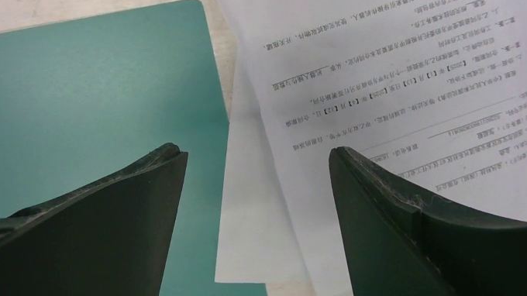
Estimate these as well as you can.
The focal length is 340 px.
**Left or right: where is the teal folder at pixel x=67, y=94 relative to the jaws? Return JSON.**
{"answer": "left"}

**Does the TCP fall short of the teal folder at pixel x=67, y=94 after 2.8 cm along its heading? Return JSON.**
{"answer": true}

